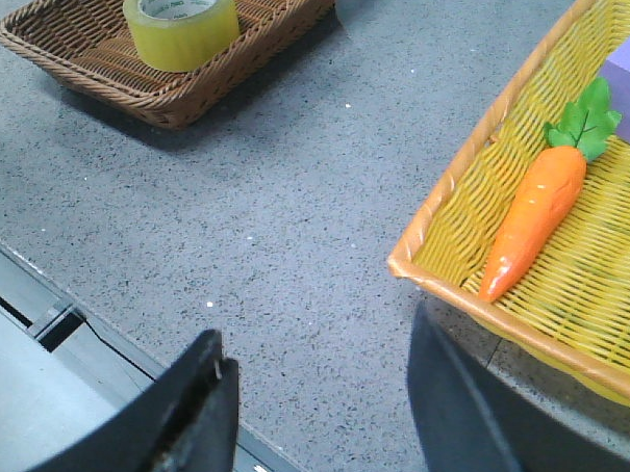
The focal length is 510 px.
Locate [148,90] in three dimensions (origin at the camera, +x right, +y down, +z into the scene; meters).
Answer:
(-0.164, -0.143, 0.502)

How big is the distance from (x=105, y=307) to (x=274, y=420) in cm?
14.9

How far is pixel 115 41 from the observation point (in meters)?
0.566

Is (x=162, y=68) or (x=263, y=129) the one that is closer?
(x=263, y=129)

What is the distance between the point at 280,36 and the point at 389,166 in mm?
179

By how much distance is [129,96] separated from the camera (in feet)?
1.354

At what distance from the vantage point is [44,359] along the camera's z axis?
117.7 cm

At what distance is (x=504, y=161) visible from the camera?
0.375 meters

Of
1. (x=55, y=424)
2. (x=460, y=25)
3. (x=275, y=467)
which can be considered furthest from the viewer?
(x=55, y=424)

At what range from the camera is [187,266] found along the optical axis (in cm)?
38.3

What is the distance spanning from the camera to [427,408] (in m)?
0.096

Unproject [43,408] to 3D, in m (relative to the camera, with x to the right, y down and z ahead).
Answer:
(-0.583, 0.369, 1.113)

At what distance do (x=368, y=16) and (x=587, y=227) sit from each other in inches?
13.96

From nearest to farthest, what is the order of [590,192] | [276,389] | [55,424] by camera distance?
[276,389] < [590,192] < [55,424]

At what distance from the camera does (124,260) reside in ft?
1.280

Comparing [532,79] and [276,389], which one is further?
[532,79]

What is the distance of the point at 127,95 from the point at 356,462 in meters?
0.321

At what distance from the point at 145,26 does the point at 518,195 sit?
0.366m

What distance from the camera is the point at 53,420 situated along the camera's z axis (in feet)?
3.592

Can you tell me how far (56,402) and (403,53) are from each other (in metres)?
1.029

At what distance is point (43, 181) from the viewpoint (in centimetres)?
44.9

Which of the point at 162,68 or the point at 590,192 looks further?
the point at 162,68

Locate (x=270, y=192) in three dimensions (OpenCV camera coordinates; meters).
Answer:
(-0.037, -0.036, 0.425)
